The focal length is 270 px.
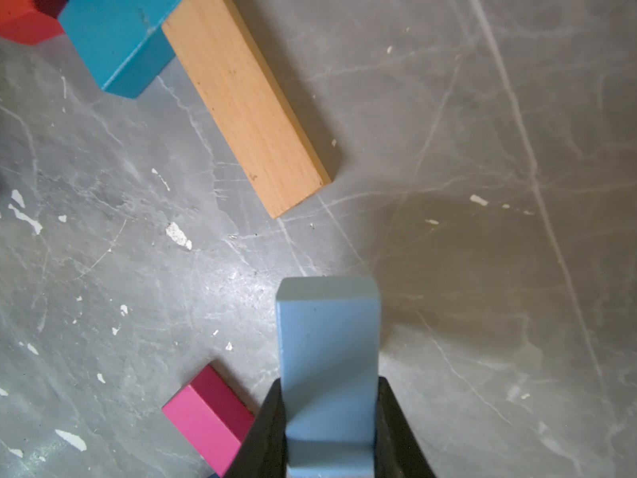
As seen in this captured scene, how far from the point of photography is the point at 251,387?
0.144 meters

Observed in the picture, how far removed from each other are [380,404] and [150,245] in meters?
0.127

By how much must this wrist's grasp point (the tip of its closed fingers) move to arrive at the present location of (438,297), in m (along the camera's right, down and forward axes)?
(0.049, -0.028, 0.016)

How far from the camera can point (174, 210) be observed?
13.0cm

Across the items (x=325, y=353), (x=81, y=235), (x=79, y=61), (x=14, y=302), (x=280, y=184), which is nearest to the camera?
(x=325, y=353)

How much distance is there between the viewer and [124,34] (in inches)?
4.01

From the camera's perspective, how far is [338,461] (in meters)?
0.085

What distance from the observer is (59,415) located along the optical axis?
0.187m

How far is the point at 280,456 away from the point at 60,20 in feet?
0.555

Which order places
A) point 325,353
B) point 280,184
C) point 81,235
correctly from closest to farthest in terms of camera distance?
point 325,353
point 280,184
point 81,235

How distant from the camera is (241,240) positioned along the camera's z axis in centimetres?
12.6

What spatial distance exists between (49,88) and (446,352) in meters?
0.219

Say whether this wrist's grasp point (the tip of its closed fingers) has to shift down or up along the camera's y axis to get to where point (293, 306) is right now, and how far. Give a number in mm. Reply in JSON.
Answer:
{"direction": "up", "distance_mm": 33}

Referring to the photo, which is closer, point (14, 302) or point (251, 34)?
point (251, 34)

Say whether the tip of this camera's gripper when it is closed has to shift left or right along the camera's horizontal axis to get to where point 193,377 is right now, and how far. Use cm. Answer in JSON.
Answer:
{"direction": "left", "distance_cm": 6.7}

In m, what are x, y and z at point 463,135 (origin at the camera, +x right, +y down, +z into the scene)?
(0.052, -0.035, 0.097)

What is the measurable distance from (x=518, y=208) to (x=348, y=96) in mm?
74

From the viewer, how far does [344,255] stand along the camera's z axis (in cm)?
11.6

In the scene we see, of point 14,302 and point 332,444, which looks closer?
point 332,444

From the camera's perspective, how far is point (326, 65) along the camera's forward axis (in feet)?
0.333

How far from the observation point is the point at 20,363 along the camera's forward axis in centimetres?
18.3

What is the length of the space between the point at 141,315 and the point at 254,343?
68mm

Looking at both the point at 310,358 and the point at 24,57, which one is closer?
the point at 310,358

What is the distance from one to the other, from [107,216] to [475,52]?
6.98 inches

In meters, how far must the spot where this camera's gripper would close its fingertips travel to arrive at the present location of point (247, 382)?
0.065

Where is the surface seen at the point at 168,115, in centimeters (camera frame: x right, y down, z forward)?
(-6.8, -5.2, 12.0)

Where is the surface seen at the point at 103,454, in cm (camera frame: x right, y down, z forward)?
(-15.0, 14.0, 18.6)
